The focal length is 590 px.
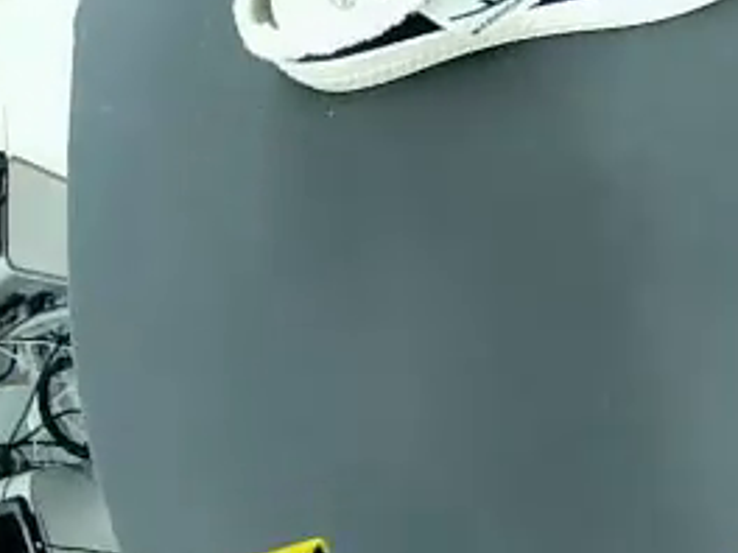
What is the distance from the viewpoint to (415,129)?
257mm

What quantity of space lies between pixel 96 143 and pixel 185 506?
7.81 inches

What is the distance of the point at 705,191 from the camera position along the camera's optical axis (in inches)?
8.68

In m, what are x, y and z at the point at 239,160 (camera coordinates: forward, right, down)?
(0.277, -0.065, -0.055)

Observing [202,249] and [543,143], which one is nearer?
[543,143]

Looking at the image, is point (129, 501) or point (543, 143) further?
point (129, 501)

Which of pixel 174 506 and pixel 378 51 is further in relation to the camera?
pixel 174 506

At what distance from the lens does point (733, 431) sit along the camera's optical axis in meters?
0.20

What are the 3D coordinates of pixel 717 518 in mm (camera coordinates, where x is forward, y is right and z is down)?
(198, 141, 102)

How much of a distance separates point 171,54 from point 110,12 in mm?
76

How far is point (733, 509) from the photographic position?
197mm

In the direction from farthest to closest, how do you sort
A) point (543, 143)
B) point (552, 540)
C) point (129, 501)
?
point (129, 501), point (543, 143), point (552, 540)

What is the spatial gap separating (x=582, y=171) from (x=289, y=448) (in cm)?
17.4

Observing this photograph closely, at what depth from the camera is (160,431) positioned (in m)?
0.27

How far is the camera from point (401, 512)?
0.23 m

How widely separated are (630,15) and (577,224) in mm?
101

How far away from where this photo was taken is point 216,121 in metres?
0.28

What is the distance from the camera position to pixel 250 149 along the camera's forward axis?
276 mm

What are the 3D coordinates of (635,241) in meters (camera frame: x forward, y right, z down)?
(0.225, 0.109, -0.016)

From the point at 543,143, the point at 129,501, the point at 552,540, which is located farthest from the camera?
the point at 129,501

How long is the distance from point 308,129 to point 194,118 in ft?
0.22

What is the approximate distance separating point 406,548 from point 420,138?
0.582ft

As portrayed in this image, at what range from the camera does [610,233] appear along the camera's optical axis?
0.23m
